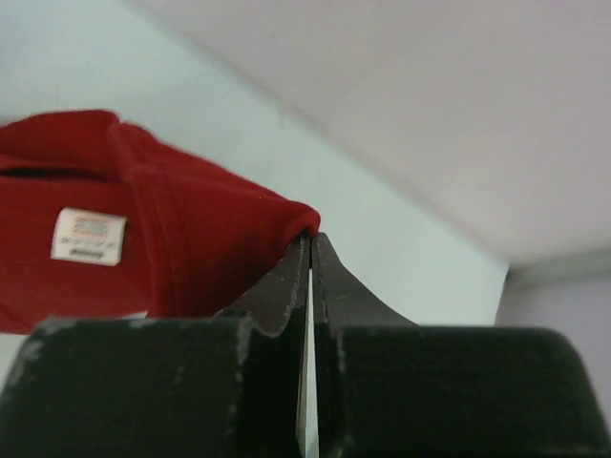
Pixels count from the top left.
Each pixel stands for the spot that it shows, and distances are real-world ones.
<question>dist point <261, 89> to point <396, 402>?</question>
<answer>Around 49.5 centimetres.</answer>
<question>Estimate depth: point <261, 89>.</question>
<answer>Around 48.5 centimetres.</answer>
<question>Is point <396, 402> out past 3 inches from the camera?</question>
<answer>No.</answer>
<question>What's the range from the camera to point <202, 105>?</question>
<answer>Around 50.6 centimetres.</answer>
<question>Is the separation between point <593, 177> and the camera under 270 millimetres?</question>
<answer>No.</answer>
